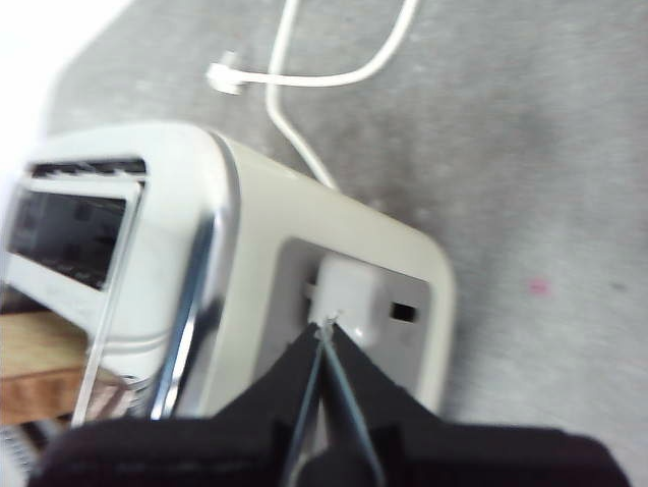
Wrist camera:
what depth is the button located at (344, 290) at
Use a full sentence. From the viewpoint of this photo, the button located at (344, 290) is 15.7 cm away.
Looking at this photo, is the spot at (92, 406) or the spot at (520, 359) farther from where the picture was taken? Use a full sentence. Of the spot at (92, 406) and the spot at (520, 359), the one sitting further away is the spot at (520, 359).
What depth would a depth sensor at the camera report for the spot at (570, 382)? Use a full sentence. The distance between the camera and the spot at (570, 382) comes out to 22.5 cm.
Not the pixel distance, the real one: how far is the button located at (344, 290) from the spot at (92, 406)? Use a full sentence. The distance separating the button located at (344, 290) and the spot at (92, 406) is roughly 9.9 cm.
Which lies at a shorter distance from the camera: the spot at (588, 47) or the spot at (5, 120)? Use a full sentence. Between the spot at (588, 47) and the spot at (5, 120), the one more in the foreground is the spot at (588, 47).
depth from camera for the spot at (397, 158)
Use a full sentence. Relative to the camera, the spot at (397, 158) sits at a depth of 32.3 cm.
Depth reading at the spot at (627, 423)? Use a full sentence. In camera coordinates, the spot at (627, 423) has a depth of 20.6 cm.
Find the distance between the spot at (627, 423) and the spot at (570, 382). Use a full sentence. The 3D distance between the spot at (627, 423) and the spot at (570, 382) comes to 2.8 cm.
